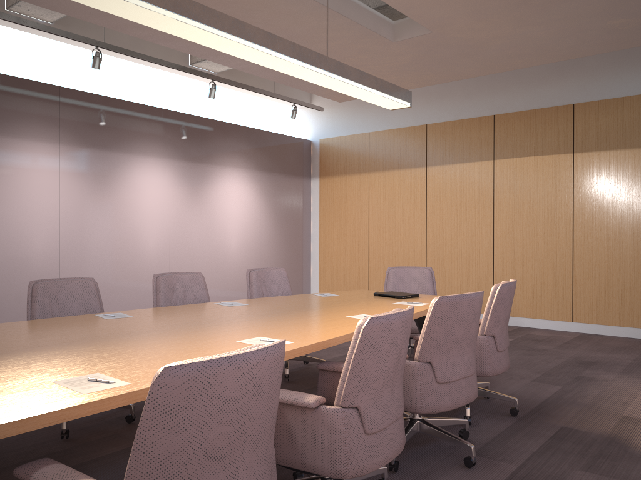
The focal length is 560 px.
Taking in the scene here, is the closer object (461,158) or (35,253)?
(35,253)

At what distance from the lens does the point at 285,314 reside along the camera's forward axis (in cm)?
363

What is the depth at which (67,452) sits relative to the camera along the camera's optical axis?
3.21m

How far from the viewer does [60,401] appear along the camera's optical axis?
5.55ft

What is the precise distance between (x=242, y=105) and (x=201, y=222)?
232cm

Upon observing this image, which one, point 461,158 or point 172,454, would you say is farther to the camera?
point 461,158

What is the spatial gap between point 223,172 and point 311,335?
6.09 m

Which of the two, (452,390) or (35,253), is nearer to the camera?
(452,390)

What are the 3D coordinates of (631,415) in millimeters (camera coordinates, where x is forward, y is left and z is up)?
(3908, -2188, -1241)

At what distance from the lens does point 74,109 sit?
671 centimetres

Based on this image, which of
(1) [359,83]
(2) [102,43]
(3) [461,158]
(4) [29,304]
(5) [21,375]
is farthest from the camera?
(3) [461,158]

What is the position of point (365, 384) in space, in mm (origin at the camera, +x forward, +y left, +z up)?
(2161, -177, -564)

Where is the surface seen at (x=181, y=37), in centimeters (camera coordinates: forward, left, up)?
(317, 80, 116)

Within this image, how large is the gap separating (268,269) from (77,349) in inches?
117

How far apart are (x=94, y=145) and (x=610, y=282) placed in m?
6.75

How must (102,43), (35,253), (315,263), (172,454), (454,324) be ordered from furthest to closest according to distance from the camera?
(315,263), (35,253), (102,43), (454,324), (172,454)

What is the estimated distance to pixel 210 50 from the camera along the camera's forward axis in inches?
216

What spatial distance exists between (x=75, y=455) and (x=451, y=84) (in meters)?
7.26

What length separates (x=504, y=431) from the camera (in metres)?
3.59

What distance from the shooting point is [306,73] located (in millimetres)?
3871

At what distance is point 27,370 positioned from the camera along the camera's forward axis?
82.2 inches

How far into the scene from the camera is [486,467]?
9.91ft

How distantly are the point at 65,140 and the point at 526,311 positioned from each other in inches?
253
